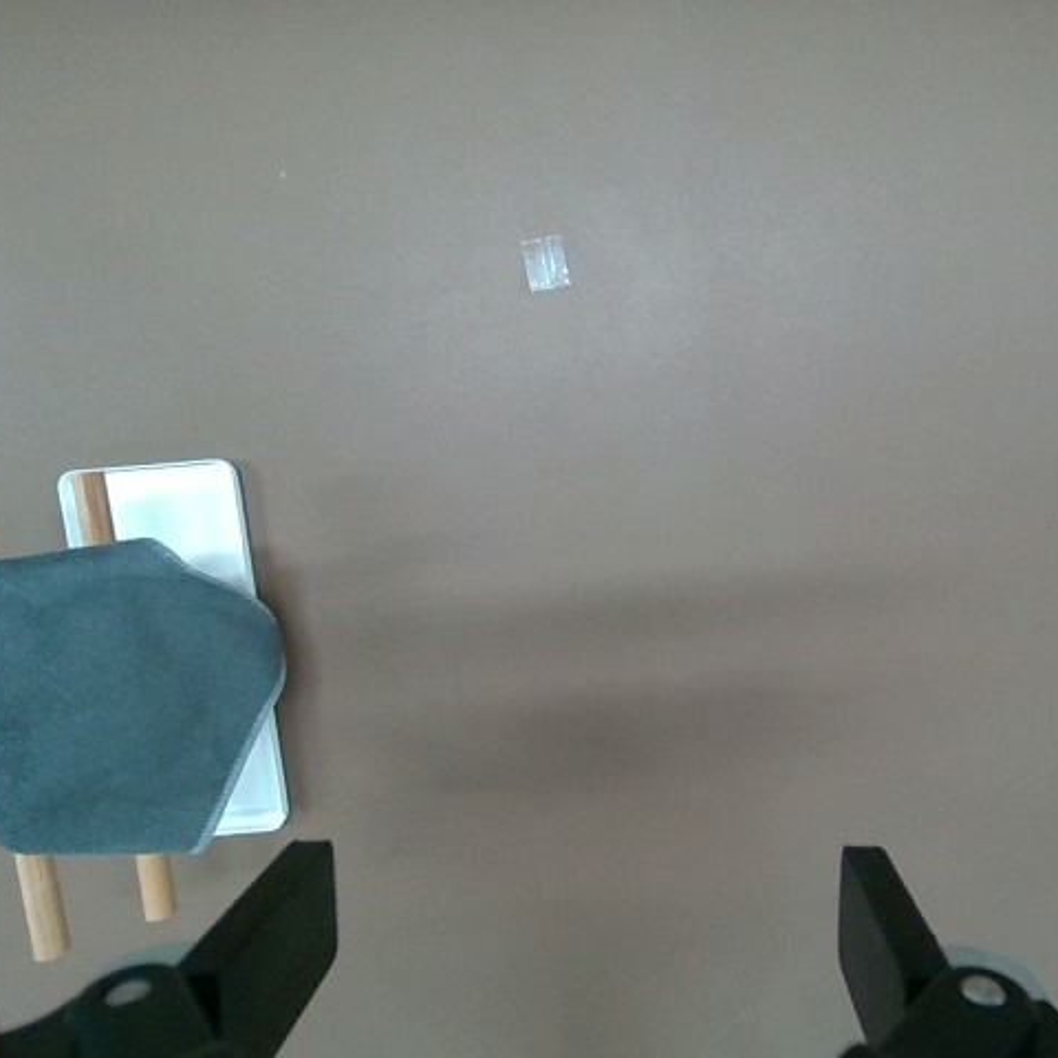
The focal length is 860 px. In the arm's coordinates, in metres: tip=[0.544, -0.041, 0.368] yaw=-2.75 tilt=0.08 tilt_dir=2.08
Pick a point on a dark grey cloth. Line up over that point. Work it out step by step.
Dark grey cloth: at (117, 677)
Where the gripper would land: (624, 537)
Error right in the image ≈ -0.258 m
Error up in the image ≈ -0.048 m
Image right, in the arm's axes = (cos(yaw), sin(yaw)) = (cos(-2.75), sin(-2.75)) = (-0.924, -0.382)
Image up, in the arm's axes = (-sin(yaw), cos(yaw)) = (0.382, -0.924)
Move = error right × image right + error up × image up = -0.258 × (-0.924, -0.382) + (-0.048) × (0.382, -0.924) = (0.220, 0.143) m
New position = tip + move = (0.544, -0.041) + (0.220, 0.143) = (0.764, 0.102) m
Distance to move = √(0.220² + 0.143²) = 0.262 m
Already lined up (within 0.02 m)? 0.262 ≥ 0.02, so no
